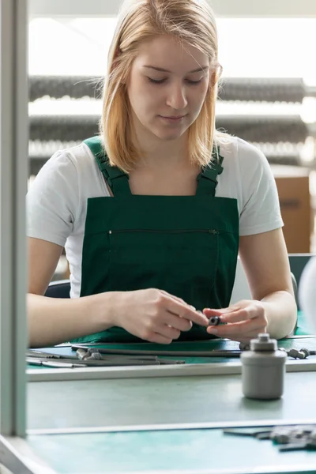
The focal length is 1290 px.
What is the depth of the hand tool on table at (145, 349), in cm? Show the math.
Endpoints: (71, 348), (239, 348)
Real span ≈ 25.2 cm
Span in the image = 239 - 71 = 168 px
Distance = focal length × real span / span in the image = 1290 × 25.2 / 168 = 193.5 cm
